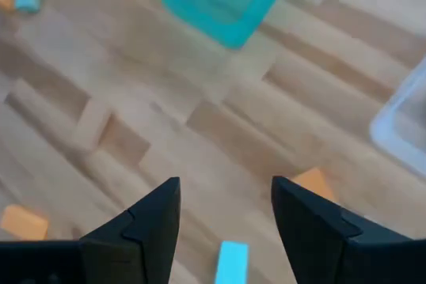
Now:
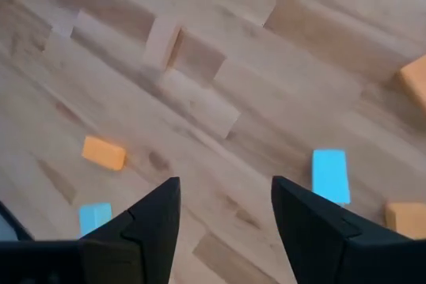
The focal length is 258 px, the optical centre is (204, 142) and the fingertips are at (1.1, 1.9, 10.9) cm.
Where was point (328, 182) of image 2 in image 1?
[229, 277]
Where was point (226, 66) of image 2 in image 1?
[150, 153]
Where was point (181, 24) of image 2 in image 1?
[113, 108]
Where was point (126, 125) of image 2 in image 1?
[51, 197]
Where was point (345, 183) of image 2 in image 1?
[241, 281]
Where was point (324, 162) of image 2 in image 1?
[228, 255]
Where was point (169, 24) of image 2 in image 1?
[101, 109]
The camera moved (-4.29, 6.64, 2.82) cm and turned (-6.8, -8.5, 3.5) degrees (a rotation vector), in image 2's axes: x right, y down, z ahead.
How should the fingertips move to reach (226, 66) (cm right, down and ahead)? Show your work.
Match in image 1: (150, 153)
Lens distortion: small
Corrected for the turn = (150, 153) rotated by (6.8, 8.5, -3.5) degrees = (189, 124)
Shift in y = 124 - 66 = 58 px
Pixels from centre = 124 - 142 = -18 px
Depth = (focal length × move down - pixels from centre × move ahead) / shift = (258 × 6.64 - (-18) × 2.82) / 58 = (1713.12 - (-50.76)) / 58 = 1763.88 / 58 = 30.4 cm
Right of the camera ≈ 2.6 cm
Down from the camera ≈ -9.1 cm
Offset = (right, down, depth) - fingertips = (2.6, -9.1, 30.4) - (1.1, 1.9, 10.9) = (1.5, -11.0, 19.5) cm
Between the fingers? no
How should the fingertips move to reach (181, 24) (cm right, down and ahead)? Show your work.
Match in image 1: (113, 108)
Lens distortion: small
Corrected for the turn = (113, 108) rotated by (6.8, 8.5, -3.5) degrees = (150, 83)
Shift in y = 83 - 24 = 59 px
Pixels from centre = 83 - 142 = -59 px
Depth = (focal length × move down - pixels from centre × move ahead) / shift = (258 × 6.64 - (-59) × 2.82) / 59 = (1713.12 - (-166.38)) / 59 = 1879.5 / 59 = 31.9 cm
Right of the camera ≈ -2.8 cm
Down from the camera ≈ -14.8 cm
Offset = (right, down, depth) - fingertips = (-2.8, -14.8, 31.9) - (1.1, 1.9, 10.9) = (-3.9, -16.7, 21.0) cm
Between the fingers? no
